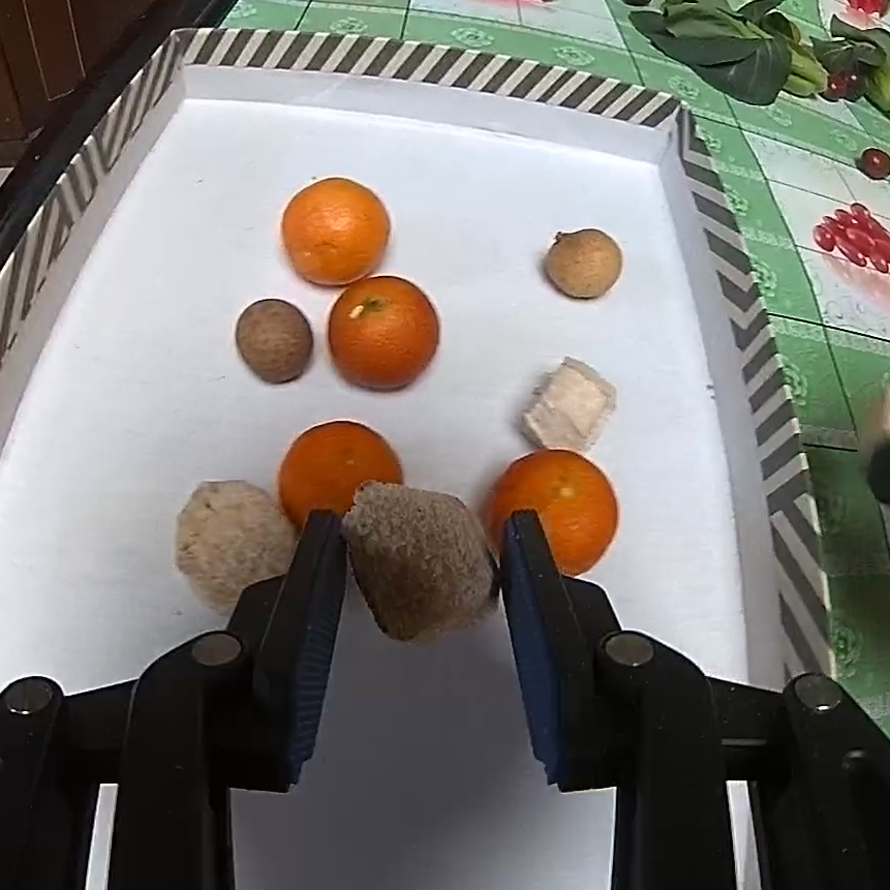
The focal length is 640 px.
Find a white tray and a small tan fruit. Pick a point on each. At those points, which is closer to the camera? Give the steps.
White tray: at (426, 883), depth: about 11.1 cm
Small tan fruit: at (586, 263), depth: about 20.0 cm
Comparison: 11.1 < 20.0
Closer: white tray
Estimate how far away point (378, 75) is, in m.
0.25
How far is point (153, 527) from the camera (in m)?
0.15
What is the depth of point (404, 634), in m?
0.11
